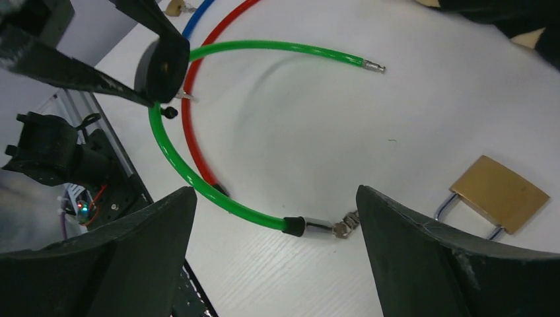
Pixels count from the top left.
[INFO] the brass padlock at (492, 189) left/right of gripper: right
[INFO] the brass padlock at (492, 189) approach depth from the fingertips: 3 in
